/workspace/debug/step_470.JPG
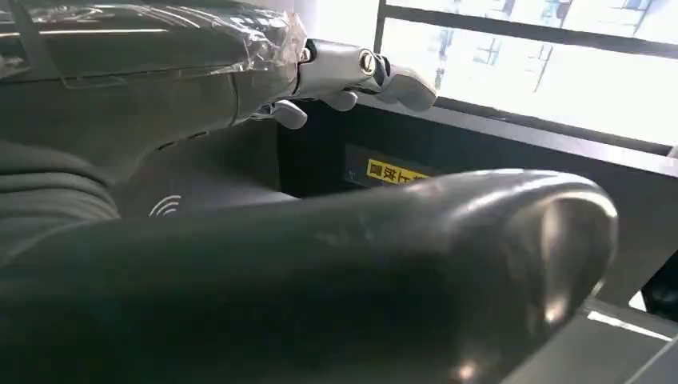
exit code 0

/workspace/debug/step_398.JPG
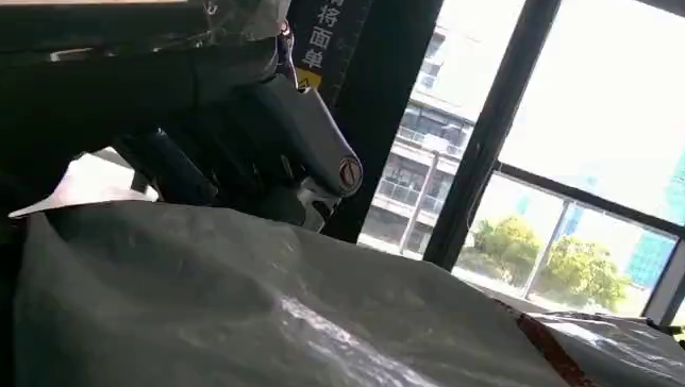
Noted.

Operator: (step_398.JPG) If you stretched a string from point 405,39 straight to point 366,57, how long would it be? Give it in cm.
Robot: 3.0
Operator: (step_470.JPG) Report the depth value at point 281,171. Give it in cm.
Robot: 45.6
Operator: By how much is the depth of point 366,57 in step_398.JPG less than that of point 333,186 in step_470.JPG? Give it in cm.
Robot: 10.1
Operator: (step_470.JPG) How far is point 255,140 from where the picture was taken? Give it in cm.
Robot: 40.1
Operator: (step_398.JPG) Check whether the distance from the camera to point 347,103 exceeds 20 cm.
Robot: Yep.
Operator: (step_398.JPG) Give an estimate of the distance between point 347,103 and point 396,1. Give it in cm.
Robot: 7.8
